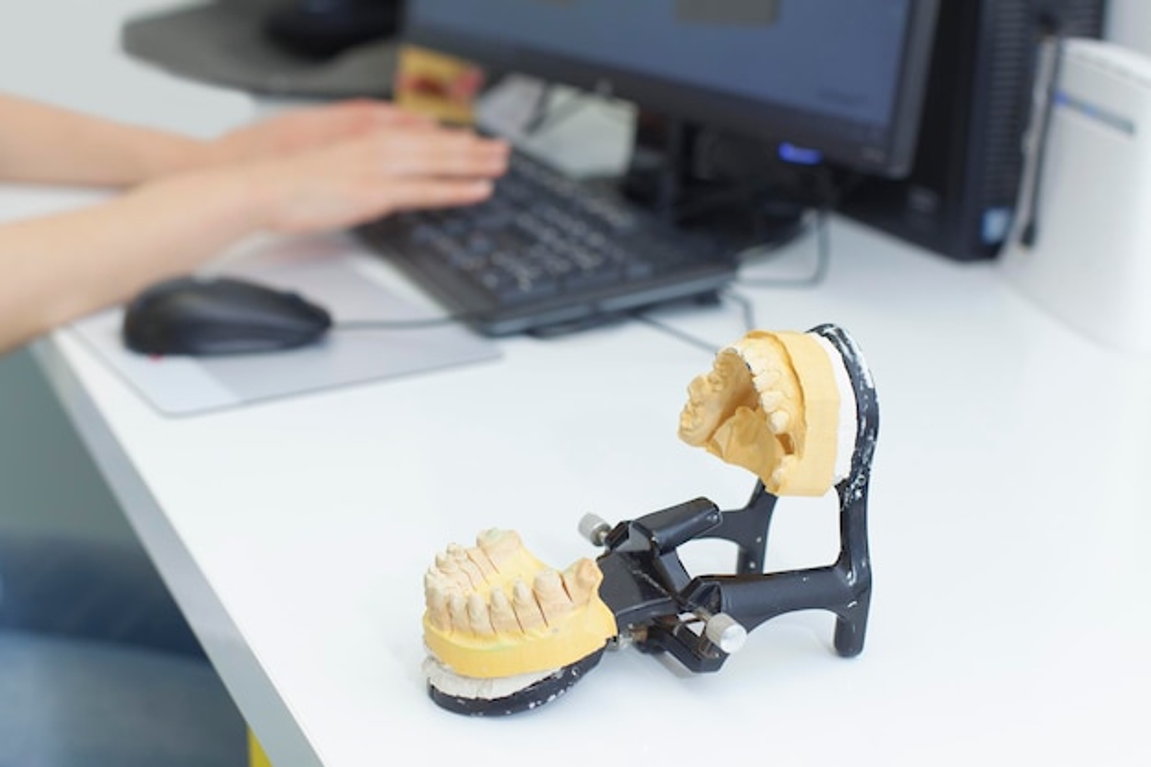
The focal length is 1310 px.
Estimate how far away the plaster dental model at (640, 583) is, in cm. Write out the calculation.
Edge pixels: (425, 574), (872, 574)
True size: about 16.7 cm
Apparent size = 872 - 425 = 447 px
Distance = focal length * true size / apparent size = 1310 * 16.7 / 447 = 48.9 cm
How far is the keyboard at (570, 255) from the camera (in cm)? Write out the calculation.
Edge pixels: (359, 231), (736, 267)
True size: about 25.8 cm
Apparent size = sqrt((736 - 359)^2 + (267 - 231)^2) = 379 px
Distance = focal length * true size / apparent size = 1310 * 25.8 / 379 = 89.2 cm
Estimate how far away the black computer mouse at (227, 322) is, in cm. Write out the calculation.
Edge pixels: (123, 318), (332, 318)
True size: about 12.5 cm
Apparent size = 332 - 123 = 209 px
Distance = focal length * true size / apparent size = 1310 * 12.5 / 209 = 78.3 cm
